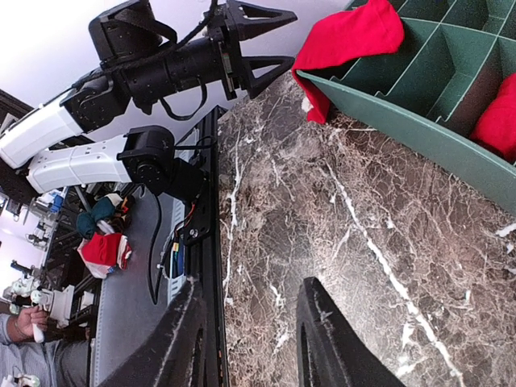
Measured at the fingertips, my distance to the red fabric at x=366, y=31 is 27.8 centimeters.
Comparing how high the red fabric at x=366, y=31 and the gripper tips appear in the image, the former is higher.
